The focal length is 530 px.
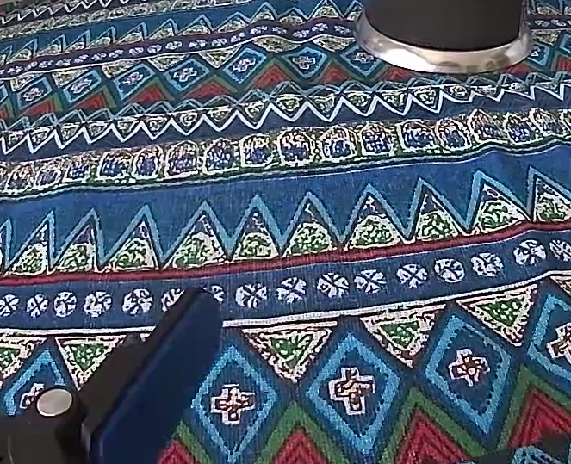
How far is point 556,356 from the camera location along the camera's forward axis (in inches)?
6.05

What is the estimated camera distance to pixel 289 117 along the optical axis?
26.3 centimetres

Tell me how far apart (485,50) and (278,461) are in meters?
0.251

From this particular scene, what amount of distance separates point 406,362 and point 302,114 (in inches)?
5.79

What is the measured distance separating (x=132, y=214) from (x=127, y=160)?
0.125 feet

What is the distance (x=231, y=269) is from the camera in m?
0.201

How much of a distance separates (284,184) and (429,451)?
0.425ft

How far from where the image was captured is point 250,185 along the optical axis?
233 mm

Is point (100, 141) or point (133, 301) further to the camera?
point (100, 141)

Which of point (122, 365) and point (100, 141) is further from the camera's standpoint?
point (100, 141)

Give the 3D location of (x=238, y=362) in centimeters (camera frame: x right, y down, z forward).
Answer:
(-1.7, 4.3, 17.2)

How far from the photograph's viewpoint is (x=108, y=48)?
1.158 feet

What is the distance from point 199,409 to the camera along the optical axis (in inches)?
6.37

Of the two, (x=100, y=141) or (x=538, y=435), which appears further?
(x=100, y=141)

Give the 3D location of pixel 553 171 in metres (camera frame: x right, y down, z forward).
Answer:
(0.120, -0.025, 0.217)

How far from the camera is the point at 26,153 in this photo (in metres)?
0.271

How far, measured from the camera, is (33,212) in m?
0.235

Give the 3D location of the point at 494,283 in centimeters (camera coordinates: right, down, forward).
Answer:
(7.4, 2.0, 18.0)

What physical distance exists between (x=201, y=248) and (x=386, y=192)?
8.0 cm

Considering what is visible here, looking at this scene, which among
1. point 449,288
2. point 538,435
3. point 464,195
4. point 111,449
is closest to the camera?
point 111,449

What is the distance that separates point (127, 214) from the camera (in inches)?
8.99

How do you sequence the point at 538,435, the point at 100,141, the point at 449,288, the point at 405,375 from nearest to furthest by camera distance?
the point at 538,435
the point at 405,375
the point at 449,288
the point at 100,141

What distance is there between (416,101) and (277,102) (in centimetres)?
7.3
